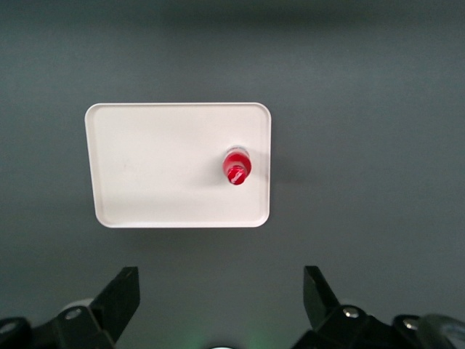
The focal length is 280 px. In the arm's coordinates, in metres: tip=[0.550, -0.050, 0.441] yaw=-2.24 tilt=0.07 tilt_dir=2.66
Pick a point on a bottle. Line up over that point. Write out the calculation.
Bottle: at (236, 166)
Where the gripper would land: (228, 173)
Error right in the picture ≈ 0.013 m
Error up in the picture ≈ 0.010 m
Picture right, in the arm's axes = (cos(yaw), sin(yaw)) = (cos(-2.24), sin(-2.24)) = (-0.620, -0.784)
Picture up, in the arm's axes = (-sin(yaw), cos(yaw)) = (0.784, -0.620)
Move = error right × picture right + error up × picture up = 0.013 × (-0.620, -0.784) + 0.010 × (0.784, -0.620) = (0.000, -0.016) m
Goal = tip + move = (0.550, -0.050) + (0.000, -0.016) = (0.550, -0.066) m
Distance to move = √(0.000² + (-0.016)²) = 0.016 m
Lined up already (within 0.02 m)? 0.016 < 0.02, so yes
